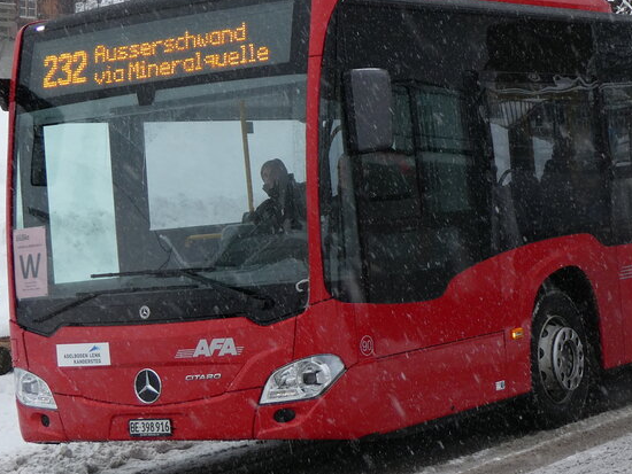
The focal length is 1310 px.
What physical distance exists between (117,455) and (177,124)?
2.59m

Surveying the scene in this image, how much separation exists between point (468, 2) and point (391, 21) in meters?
0.82

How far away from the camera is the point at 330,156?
23.0 ft

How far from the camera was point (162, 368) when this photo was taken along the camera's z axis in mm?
7241

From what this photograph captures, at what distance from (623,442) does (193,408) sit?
257 cm

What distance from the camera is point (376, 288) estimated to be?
282 inches

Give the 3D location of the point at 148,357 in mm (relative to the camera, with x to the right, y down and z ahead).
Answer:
(-917, 660, 7264)

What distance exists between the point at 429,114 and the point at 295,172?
1.11m

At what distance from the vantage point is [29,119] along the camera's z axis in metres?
7.86

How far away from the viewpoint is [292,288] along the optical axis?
6.97m

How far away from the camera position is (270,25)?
7.23 metres

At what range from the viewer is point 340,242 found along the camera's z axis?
7.03m

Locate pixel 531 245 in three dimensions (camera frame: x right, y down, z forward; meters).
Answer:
(1.38, 0.05, 8.35)

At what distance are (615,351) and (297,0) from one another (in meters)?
3.59

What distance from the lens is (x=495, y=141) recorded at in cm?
818

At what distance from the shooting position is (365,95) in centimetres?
676

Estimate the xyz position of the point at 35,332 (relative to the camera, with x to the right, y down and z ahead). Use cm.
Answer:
(-165, 56, 778)

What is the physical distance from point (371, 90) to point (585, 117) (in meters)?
2.80
